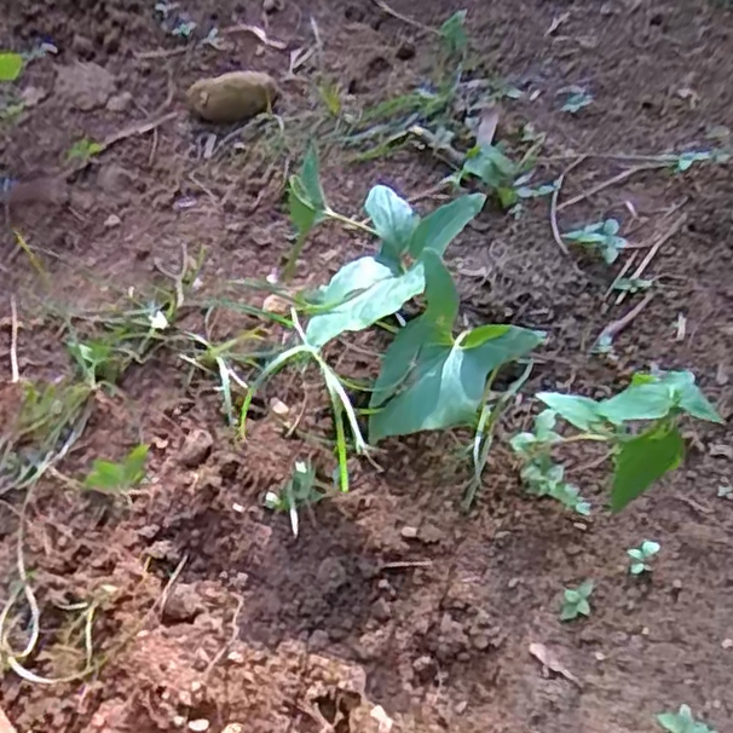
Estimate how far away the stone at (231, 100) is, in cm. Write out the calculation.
Endpoints: (189, 108), (276, 86)
True size ≈ 7.2 cm
Size in pixels = √((276 − 189)² + (108 − 86)²) = 90 px
Focal length ≈ 750 px
Distance = focal length × true size ÷ size in pixels = 750 × 7.2 ÷ 90 = 60.0 cm
